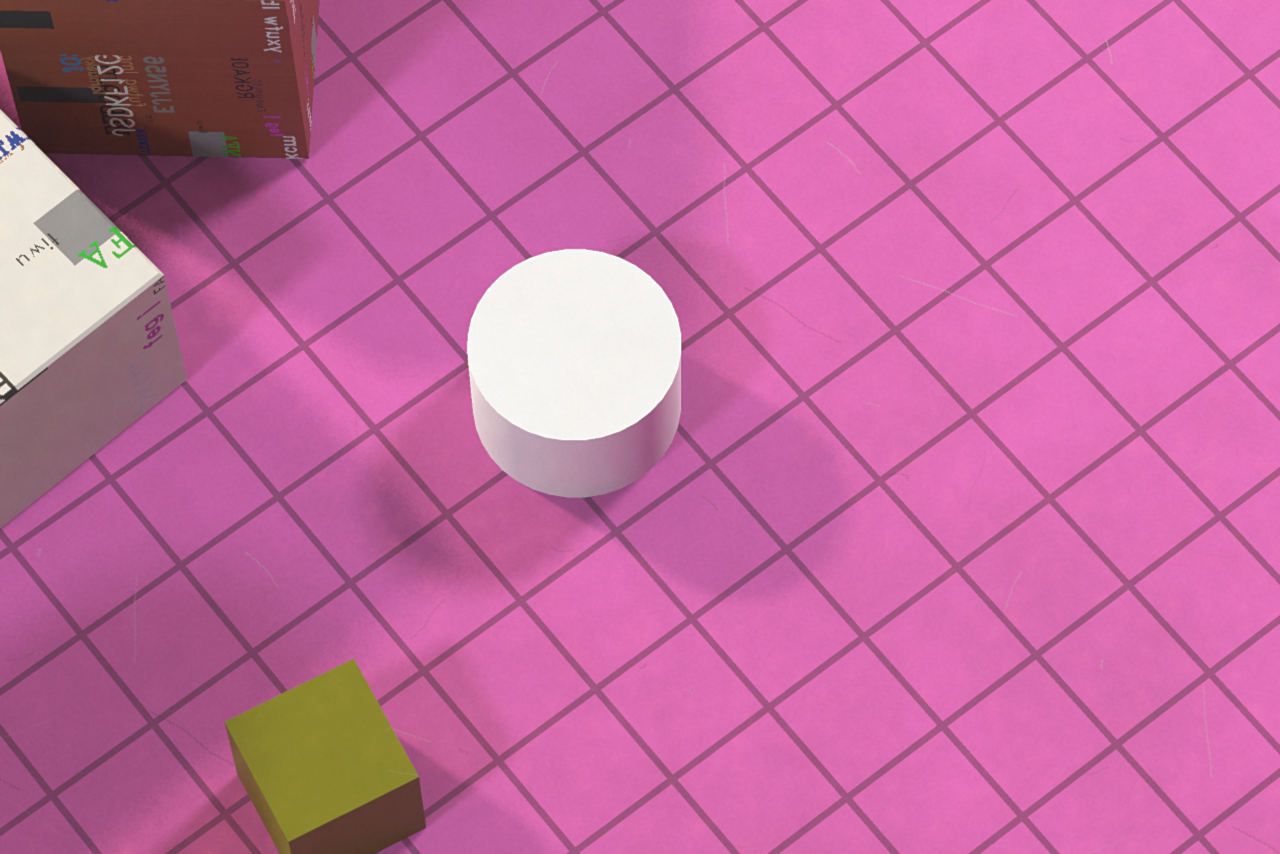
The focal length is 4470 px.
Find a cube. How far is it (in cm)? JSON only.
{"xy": [327, 768], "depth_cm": 92.6}
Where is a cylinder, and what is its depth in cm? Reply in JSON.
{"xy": [575, 372], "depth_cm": 96.6}
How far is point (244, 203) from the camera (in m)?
1.018
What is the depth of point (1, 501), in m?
0.973
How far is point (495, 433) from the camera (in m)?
0.974
